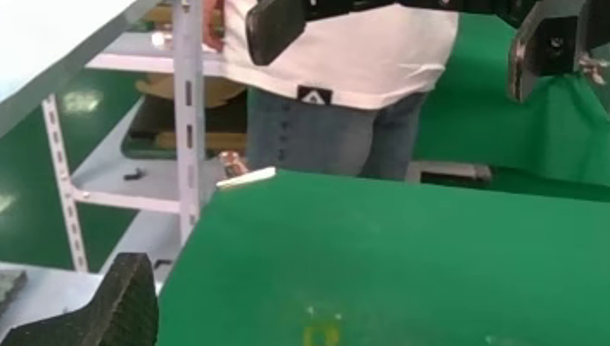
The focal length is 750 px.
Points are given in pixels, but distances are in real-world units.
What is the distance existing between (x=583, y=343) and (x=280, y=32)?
0.493 meters

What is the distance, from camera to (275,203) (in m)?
0.869

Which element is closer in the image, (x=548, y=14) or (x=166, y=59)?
(x=548, y=14)

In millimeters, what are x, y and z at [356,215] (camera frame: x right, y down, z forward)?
(59, 49, 850)

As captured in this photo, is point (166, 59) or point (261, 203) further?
point (166, 59)

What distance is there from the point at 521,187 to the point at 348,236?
68.5 cm

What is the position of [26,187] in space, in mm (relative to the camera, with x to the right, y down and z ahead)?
(-880, 50, 2429)

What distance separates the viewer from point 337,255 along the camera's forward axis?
78.5cm

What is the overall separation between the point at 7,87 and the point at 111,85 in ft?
9.129

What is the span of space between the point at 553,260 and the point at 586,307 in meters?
0.075

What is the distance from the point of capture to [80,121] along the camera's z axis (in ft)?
9.348

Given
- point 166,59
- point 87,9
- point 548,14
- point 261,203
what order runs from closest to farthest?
point 548,14, point 87,9, point 261,203, point 166,59

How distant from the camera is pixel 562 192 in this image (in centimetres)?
136.4

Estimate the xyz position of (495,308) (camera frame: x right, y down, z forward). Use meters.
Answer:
(0.184, 0.132, 0.714)

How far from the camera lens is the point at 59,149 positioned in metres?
1.697

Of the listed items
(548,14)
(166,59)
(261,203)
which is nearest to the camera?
(548,14)

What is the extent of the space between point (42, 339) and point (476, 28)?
1448 millimetres

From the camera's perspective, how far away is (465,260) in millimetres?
780

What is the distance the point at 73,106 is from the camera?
9.719 ft

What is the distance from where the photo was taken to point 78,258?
187.1 centimetres

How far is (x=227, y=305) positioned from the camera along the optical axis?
2.345 ft

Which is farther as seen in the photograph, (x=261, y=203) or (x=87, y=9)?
(x=261, y=203)

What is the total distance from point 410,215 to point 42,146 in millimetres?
2088
